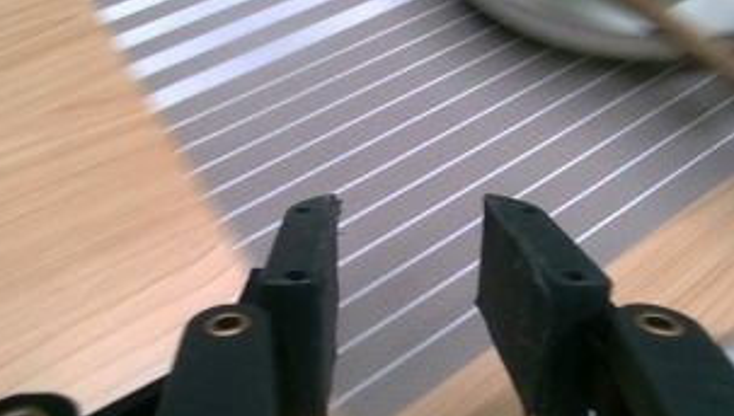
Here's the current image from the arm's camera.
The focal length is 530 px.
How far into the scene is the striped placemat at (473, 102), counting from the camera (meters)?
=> 0.219
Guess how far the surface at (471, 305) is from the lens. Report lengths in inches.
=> 6.7
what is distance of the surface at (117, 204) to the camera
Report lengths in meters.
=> 0.193
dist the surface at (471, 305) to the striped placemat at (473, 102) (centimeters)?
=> 9.0
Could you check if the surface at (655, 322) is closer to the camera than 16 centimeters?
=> Yes.
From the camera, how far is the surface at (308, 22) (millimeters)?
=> 246
